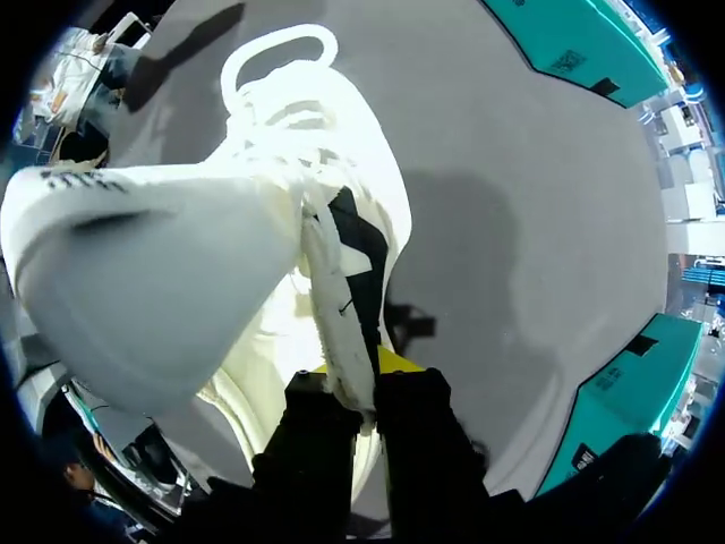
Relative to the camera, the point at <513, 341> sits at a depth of 7 in.
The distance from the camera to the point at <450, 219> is 7 in.
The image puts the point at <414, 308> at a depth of 7 in.
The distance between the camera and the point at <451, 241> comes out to 7 in.
